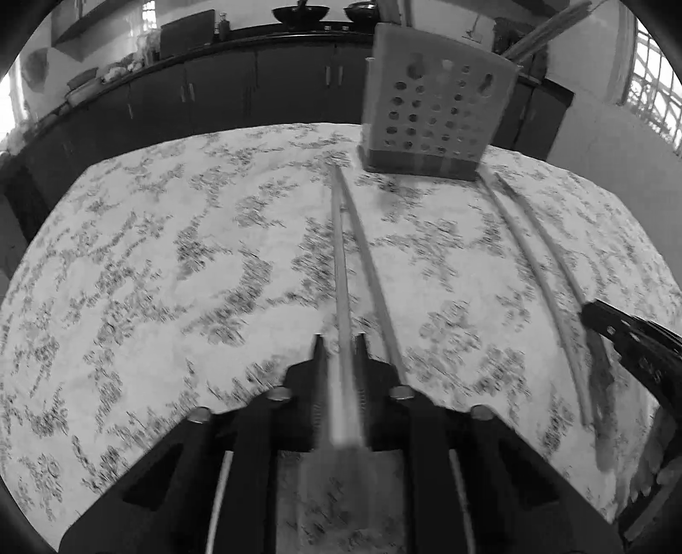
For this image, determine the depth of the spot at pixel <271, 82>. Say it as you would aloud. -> One hundred centimetres.
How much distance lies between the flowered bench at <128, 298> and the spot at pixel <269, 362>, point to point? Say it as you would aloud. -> Eleven centimetres.
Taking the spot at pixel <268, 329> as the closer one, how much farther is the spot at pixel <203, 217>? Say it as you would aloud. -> Five centimetres.
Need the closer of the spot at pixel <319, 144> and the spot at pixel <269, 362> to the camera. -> The spot at pixel <269, 362>.
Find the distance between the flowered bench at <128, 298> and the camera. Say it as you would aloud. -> Fourteen centimetres.
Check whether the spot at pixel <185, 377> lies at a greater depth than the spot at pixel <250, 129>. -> No.
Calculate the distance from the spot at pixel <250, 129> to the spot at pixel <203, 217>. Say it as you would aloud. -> Nineteen centimetres.
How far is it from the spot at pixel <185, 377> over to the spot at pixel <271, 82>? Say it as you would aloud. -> One hundred thirty-six centimetres.
